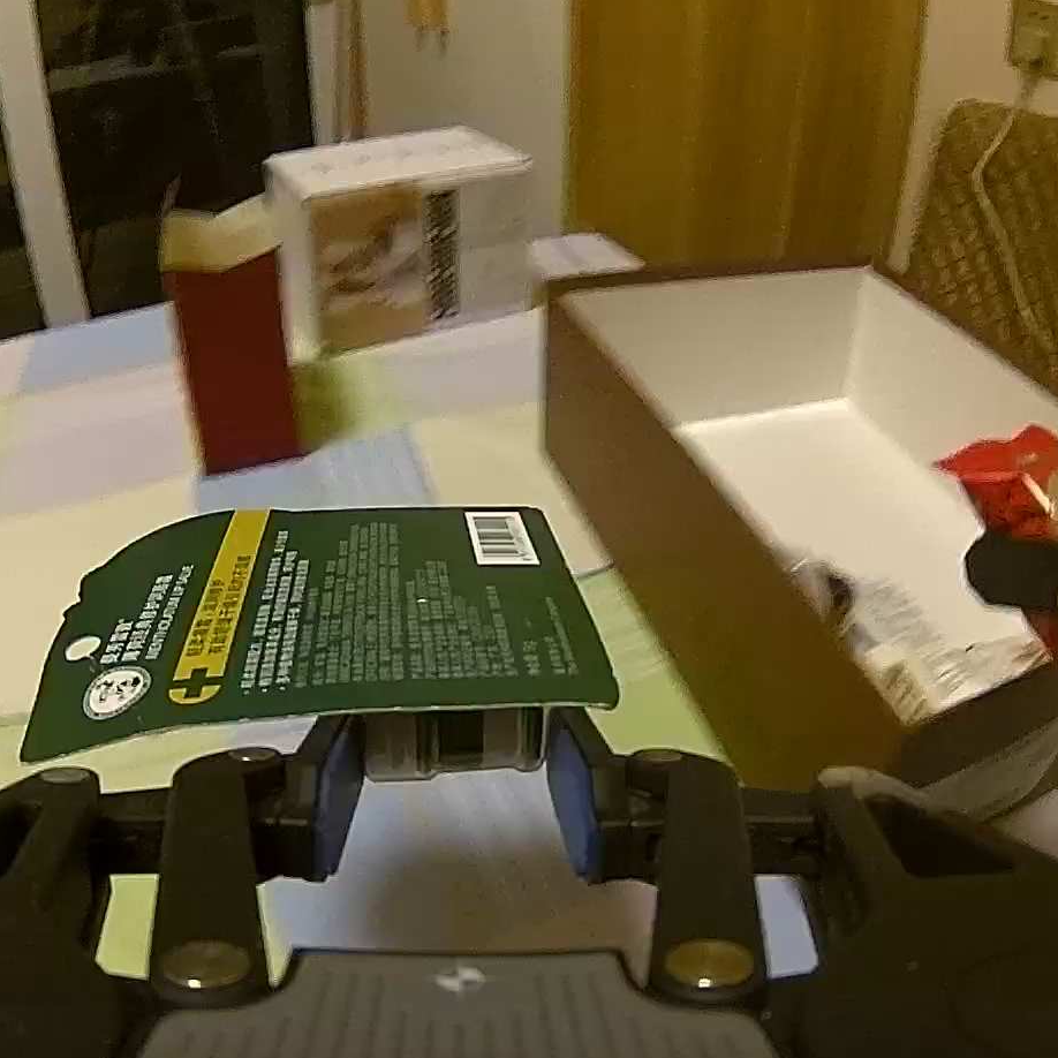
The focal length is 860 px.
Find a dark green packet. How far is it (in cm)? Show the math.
Pixel: (236, 614)
Endpoints: (53, 643), (578, 593)
Size in the image = √((578 - 53)² + (643 - 593)²) = 527 px
Real size ≈ 10.1 cm
Distance from the camera = focal length · real size / size in the image = 860 · 10.1 / 527 = 16.5 cm
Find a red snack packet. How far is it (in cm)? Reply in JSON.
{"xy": [1030, 485], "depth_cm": 18.4}
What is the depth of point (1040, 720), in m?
0.256
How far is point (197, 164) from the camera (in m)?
1.719
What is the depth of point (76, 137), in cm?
154.0
